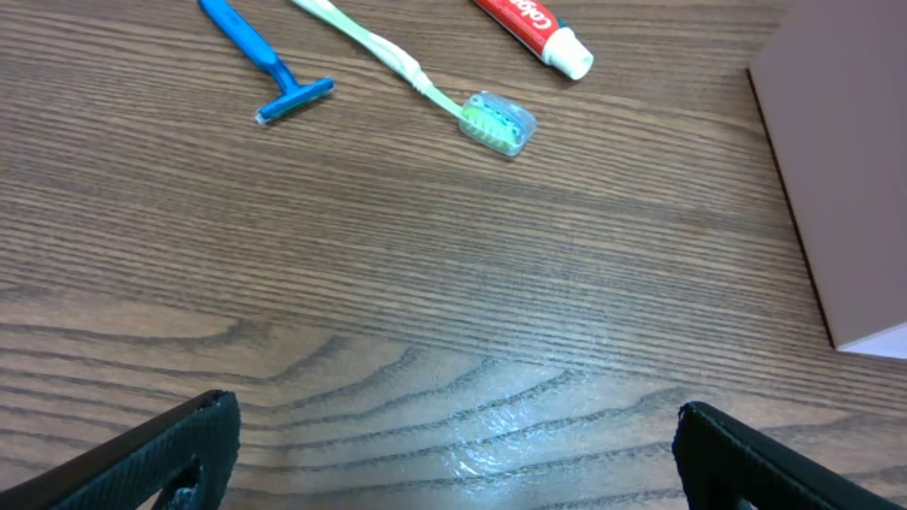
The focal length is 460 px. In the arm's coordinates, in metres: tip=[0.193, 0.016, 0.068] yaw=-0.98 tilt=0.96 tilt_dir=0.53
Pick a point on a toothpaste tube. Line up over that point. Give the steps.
Toothpaste tube: pixel (564, 48)
Spot straight below the gripper: (430, 457)
Offset right in the image ≈ 0.066 m
Offset up in the image ≈ 0.208 m
Image right, in the arm's axes = (cos(yaw), sin(yaw)) = (cos(-0.98), sin(-0.98)) = (0.557, -0.830)
Image up, in the arm's axes = (-sin(yaw), cos(yaw)) = (0.830, 0.557)
Move = offset right × image right + offset up × image up = 0.066 × (0.557, -0.830) + 0.208 × (0.830, 0.557) = (0.209, 0.061) m
New position = tip + move = (0.193, 0.016) + (0.209, 0.061) = (0.402, 0.077) m
Distance to move = √(0.209² + 0.061²) = 0.218 m
Lined up to begin with (within 0.02 m)? 0.218 ≥ 0.02, so no
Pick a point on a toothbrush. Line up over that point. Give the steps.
Toothbrush: pixel (496, 121)
Spot straight below the gripper: (430, 457)
Offset right in the image ≈ 0.027 m
Offset up in the image ≈ 0.153 m
Image right, in the arm's axes = (cos(yaw), sin(yaw)) = (cos(-0.98), sin(-0.98)) = (0.557, -0.830)
Image up, in the arm's axes = (-sin(yaw), cos(yaw)) = (0.830, 0.557)
Move = offset right × image right + offset up × image up = 0.027 × (0.557, -0.830) + 0.153 × (0.830, 0.557) = (0.142, 0.063) m
New position = tip + move = (0.193, 0.016) + (0.142, 0.063) = (0.335, 0.079) m
Distance to move = √(0.142² + 0.063²) = 0.155 m
Lined up to begin with (within 0.02 m)? 0.155 ≥ 0.02, so no
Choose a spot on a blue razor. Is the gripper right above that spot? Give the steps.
Blue razor: pixel (298, 94)
Spot straight below the gripper: (430, 457)
Offset right in the image ≈ -0.072 m
Offset up in the image ≈ 0.163 m
Image right, in the arm's axes = (cos(yaw), sin(yaw)) = (cos(-0.98), sin(-0.98)) = (0.557, -0.830)
Image up, in the arm's axes = (-sin(yaw), cos(yaw)) = (0.830, 0.557)
Move = offset right × image right + offset up × image up = -0.072 × (0.557, -0.830) + 0.163 × (0.830, 0.557) = (0.095, 0.151) m
New position = tip + move = (0.193, 0.016) + (0.095, 0.151) = (0.288, 0.167) m
Distance to move = √(0.095² + 0.151²) = 0.178 m
Lined up (within 0.02 m)? 0.178 ≥ 0.02, so no
